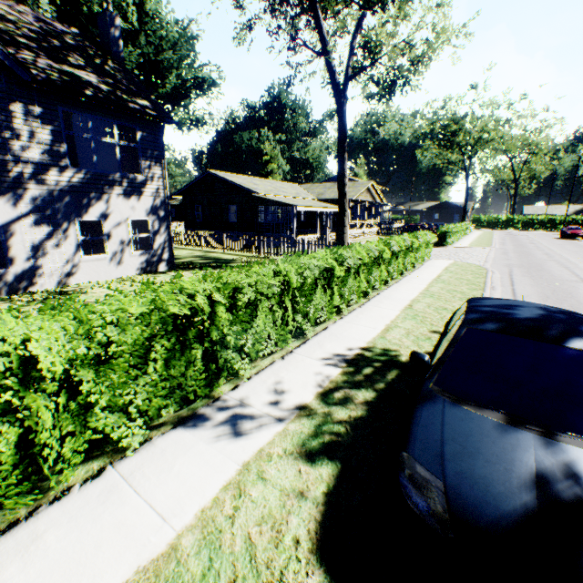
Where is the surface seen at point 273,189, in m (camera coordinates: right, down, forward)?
(-1.77, -10.13, 29.06)

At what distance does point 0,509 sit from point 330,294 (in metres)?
6.64

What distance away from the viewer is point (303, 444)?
354 centimetres

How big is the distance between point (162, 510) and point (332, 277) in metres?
5.78

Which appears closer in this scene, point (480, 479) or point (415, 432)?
point (480, 479)

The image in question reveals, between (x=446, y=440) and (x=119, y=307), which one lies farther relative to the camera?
(x=119, y=307)

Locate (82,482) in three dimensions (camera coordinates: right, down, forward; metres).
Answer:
(-2.16, 1.97, 3.02)

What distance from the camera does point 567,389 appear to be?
2.63 meters

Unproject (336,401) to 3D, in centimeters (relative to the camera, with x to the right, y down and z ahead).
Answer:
(68, 165, 438)

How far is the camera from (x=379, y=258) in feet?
34.4

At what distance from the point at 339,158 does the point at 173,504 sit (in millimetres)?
16481

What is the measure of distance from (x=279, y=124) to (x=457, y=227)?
4665 centimetres

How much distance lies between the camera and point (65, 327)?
10.1 feet

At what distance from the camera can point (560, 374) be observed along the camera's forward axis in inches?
108

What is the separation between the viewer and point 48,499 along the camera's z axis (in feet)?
9.29

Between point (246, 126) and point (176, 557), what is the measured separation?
72.1 metres

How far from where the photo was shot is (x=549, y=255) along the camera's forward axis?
72.4 ft

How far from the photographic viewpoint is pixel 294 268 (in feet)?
20.1

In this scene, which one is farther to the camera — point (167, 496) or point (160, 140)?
point (160, 140)

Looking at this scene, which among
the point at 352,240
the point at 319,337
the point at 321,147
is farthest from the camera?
the point at 321,147

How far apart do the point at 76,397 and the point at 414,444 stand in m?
4.22

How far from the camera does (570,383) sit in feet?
8.75

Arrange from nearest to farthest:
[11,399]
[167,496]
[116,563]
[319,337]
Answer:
[116,563] → [11,399] → [167,496] → [319,337]
